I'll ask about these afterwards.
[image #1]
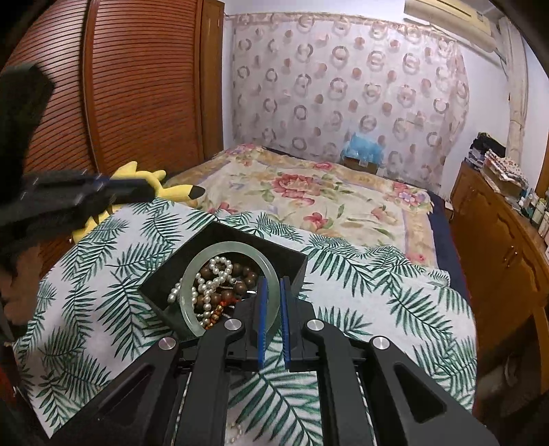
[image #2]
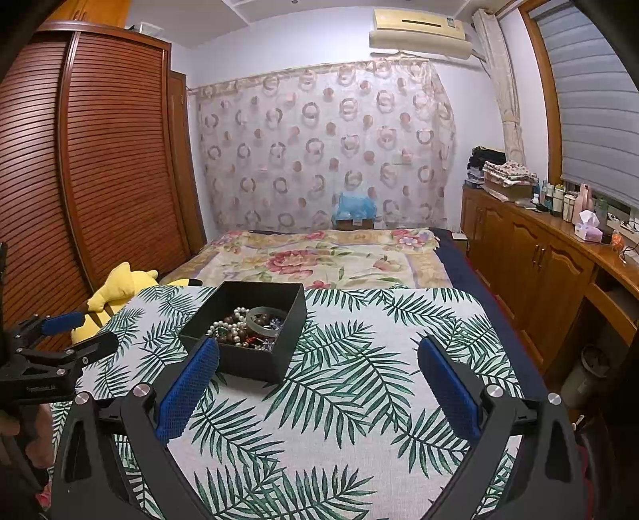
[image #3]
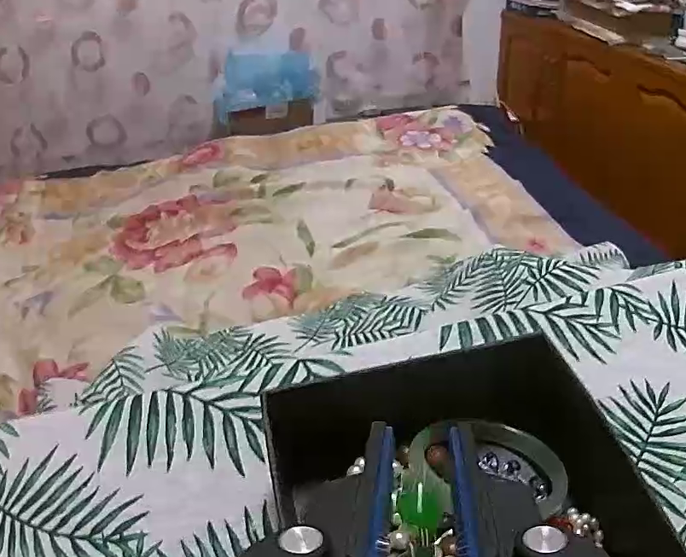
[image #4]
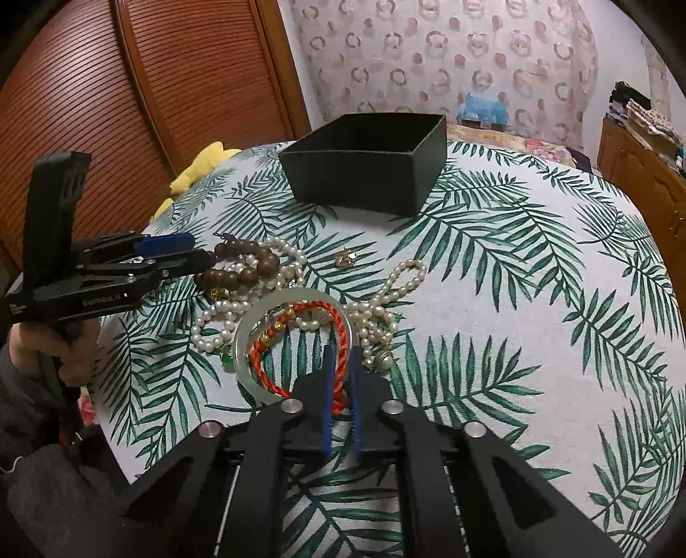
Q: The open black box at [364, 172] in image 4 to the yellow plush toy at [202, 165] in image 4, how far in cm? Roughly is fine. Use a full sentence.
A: The actual distance between the open black box at [364, 172] in image 4 and the yellow plush toy at [202, 165] in image 4 is close to 66 cm.
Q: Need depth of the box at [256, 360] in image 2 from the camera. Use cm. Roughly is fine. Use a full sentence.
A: From the lens, the box at [256, 360] in image 2 is about 24 cm away.
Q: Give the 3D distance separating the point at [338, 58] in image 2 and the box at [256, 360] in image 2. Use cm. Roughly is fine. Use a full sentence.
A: In the real scene, the point at [338, 58] in image 2 and the box at [256, 360] in image 2 are separated by 227 cm, point to point.
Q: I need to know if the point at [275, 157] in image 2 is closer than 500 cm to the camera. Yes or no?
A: yes
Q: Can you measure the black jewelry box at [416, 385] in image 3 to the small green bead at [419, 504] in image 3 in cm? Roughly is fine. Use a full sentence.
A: Going straight from the black jewelry box at [416, 385] in image 3 to the small green bead at [419, 504] in image 3 covers 5 cm.
